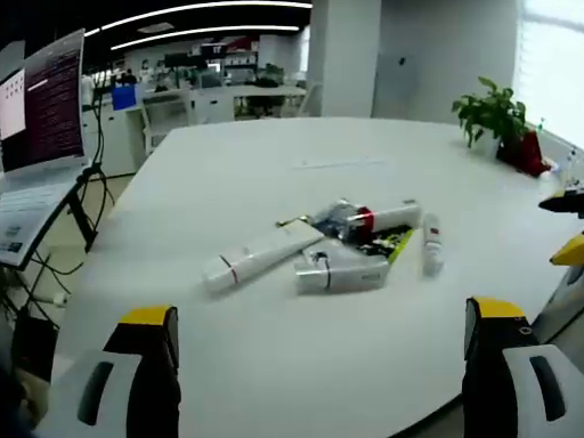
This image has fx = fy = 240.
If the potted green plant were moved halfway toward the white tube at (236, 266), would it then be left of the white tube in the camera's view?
no

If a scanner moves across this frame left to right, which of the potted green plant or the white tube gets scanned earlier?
the white tube

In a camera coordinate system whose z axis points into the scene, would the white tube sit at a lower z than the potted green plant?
yes

